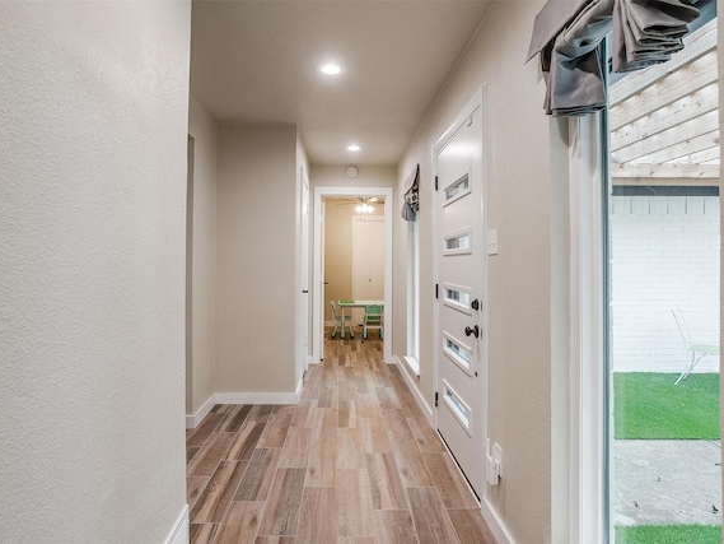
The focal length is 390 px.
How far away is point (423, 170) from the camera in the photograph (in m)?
3.48

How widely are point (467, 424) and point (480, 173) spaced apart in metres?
1.39

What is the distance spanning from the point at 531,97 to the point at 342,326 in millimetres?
5549

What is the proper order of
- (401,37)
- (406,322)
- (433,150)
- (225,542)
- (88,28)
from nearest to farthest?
(88,28) < (225,542) < (401,37) < (433,150) < (406,322)

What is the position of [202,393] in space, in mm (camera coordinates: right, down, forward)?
(-1318, 1002, 3239)

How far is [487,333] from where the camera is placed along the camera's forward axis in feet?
6.35

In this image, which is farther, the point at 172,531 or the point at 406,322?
the point at 406,322

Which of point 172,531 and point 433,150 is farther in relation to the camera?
point 433,150

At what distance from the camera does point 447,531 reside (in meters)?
1.80

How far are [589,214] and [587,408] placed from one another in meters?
0.66

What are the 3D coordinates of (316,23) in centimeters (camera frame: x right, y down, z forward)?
(-24, -131, 208)

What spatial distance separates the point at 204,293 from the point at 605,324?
9.52 feet

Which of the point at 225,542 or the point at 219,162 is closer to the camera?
the point at 225,542

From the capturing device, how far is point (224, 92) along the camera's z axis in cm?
290

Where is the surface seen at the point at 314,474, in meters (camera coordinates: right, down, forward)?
(-0.28, 1.19, 2.30)

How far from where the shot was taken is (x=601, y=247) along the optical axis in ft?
4.31

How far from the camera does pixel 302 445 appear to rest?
8.85 ft

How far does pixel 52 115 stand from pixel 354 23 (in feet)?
5.58

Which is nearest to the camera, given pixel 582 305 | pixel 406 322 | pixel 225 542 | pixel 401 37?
pixel 582 305

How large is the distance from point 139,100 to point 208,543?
5.86 ft

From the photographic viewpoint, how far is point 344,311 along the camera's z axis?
24.5 feet

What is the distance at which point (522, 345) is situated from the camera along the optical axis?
1596mm

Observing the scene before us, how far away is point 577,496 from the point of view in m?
1.35
